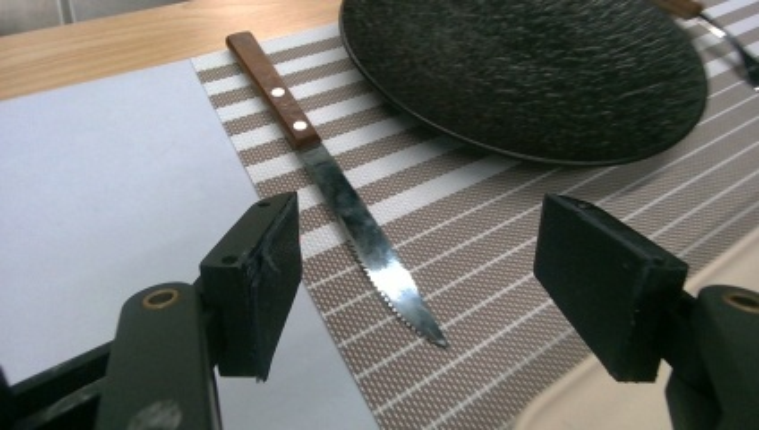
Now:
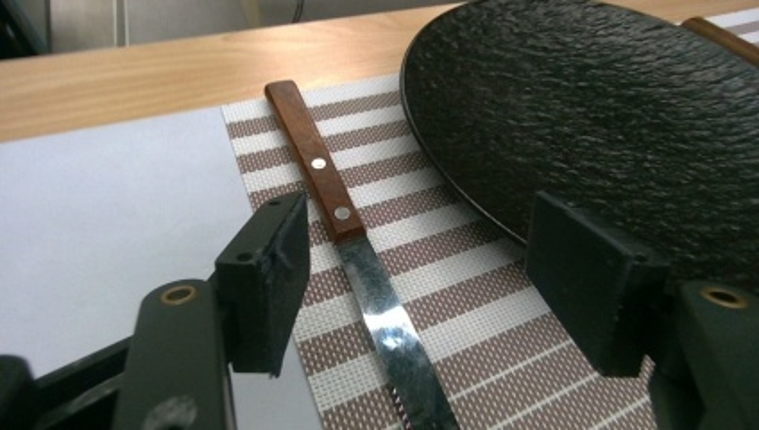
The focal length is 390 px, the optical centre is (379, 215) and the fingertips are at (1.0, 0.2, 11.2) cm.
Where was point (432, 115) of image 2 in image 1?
[367, 47]
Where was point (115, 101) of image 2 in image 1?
[92, 66]
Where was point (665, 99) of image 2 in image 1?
[565, 24]
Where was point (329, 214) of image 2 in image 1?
[290, 128]
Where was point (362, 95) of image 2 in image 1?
[310, 42]
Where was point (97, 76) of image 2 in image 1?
[70, 46]
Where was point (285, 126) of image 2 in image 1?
[247, 68]
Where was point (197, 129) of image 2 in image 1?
[172, 78]
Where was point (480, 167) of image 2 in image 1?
[409, 83]
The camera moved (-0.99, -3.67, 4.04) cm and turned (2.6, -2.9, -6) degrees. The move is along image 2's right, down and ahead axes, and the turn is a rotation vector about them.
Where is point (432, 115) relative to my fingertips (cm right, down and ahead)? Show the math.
Same point in image 1: (367, 47)
Lens distortion: small
Corrected for the turn = (367, 47) rotated by (-2.6, 2.9, 6) degrees = (403, 68)
Parallax in y = 68 - 115 = -47 px
Pixels from centre = 68 - 215 = -147 px
Depth = (focal length * move down - pixels from centre * move ahead) / parallax = (390 * (-3.67) - (-147) * 4.04) / (-47) = (-1431.3 - (-593.88)) / (-47) = -837.42 / (-47) = 17.8 cm
Right of the camera = (x - centre x) * depth / focal length = (432 - 379) * 17.8 / 390 = 2.4 cm
Down from the camera = (y - centre y) * depth / focal length = (115 - 215) * 17.8 / 390 = -4.6 cm
From the fingertips = (right, down, depth) - fingertips = (2.4, -4.6, 17.8) - (1.0, 0.2, 11.2) = (1.4, -4.8, 6.6) cm
Would closing now pinch that exact spot? no
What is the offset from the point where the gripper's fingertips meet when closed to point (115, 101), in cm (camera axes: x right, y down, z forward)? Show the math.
Same point in image 1: (92, 66)
Lens distortion: small
Corrected for the turn = (92, 66) rotated by (-2.6, 2.9, 6) degrees = (141, 64)
Parallax in y = 64 - 101 = -37 px
Pixels from centre = 64 - 215 = -151 px
Depth = (focal length * move down - pixels from centre * move ahead) / parallax = (390 * (-3.67) - (-151) * 4.04) / (-37) = (-1431.3 - (-610.04)) / (-37) = -821.26 / (-37) = 22.2 cm
Right of the camera: about -15.2 cm
Down from the camera: about -6.6 cm
From the fingertips = (right, down, depth) - fingertips = (-15.2, -6.6, 22.2) - (1.0, 0.2, 11.2) = (-16.2, -6.8, 11.0) cm
Would closing now pinch that exact spot? no
